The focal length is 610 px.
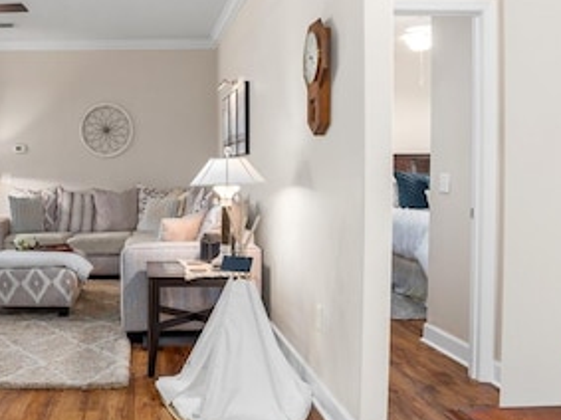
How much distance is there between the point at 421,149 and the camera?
24.0ft

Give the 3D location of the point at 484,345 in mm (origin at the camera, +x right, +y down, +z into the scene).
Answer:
(1071, 732, 3793)

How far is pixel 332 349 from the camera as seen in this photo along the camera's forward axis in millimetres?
3045

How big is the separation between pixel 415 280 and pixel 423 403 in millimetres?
2166

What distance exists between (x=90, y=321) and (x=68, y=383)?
1.33 m

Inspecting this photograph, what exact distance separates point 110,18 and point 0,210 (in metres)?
2.87

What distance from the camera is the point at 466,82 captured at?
13.0 ft

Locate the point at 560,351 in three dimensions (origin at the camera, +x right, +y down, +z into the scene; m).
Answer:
(0.58, 0.30, 1.52)

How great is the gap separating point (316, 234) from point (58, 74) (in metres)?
4.98

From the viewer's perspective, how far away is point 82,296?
543 cm

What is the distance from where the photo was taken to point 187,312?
12.9ft

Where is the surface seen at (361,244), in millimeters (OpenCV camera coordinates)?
(304, 133, 2645)

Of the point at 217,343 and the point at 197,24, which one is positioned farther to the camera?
the point at 197,24

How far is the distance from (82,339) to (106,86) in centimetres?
391

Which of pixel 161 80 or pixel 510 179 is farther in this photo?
pixel 161 80

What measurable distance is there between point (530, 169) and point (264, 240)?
2.97 metres

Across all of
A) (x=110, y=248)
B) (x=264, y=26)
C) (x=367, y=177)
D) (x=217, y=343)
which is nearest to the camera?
(x=367, y=177)

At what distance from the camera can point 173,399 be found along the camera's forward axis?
3.07 meters

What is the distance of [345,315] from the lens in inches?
112

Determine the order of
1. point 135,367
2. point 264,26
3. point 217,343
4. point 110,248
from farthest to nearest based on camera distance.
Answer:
point 110,248, point 264,26, point 135,367, point 217,343

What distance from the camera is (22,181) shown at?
6.97m

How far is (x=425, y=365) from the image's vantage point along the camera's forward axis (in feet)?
13.4
